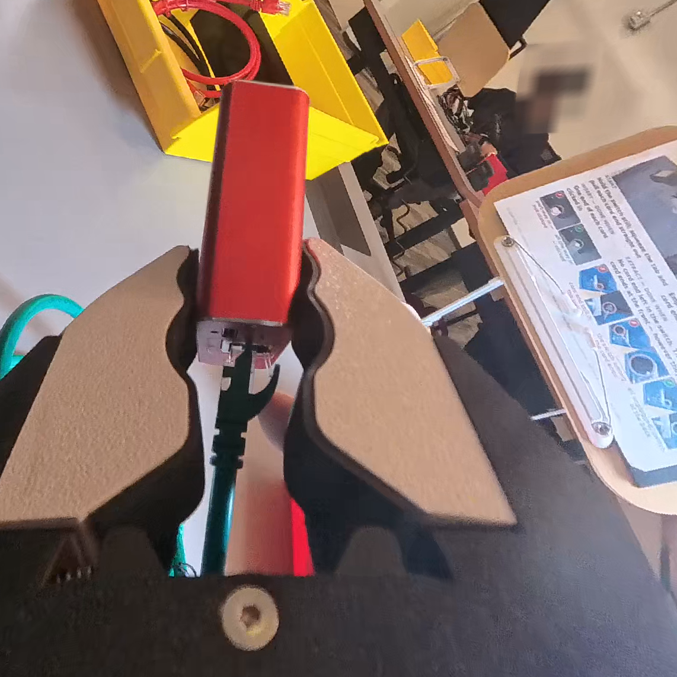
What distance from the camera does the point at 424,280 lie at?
7.222ft

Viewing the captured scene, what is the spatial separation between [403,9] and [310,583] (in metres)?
5.84

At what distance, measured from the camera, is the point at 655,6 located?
4.22 metres

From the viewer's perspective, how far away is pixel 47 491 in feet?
0.20

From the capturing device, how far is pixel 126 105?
0.33m

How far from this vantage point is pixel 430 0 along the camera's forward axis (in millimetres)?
4771

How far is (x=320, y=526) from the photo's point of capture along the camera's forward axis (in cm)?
8.1

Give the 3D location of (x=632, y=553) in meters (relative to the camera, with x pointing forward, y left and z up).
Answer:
(0.070, -0.034, -0.026)

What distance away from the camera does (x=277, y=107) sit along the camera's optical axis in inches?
4.35

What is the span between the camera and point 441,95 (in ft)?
7.85

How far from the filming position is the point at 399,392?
0.284ft

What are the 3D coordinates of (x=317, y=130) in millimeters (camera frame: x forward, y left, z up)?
(431, 23, 195)

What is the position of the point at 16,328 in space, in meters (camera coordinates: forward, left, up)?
(0.164, 0.124, 0.003)
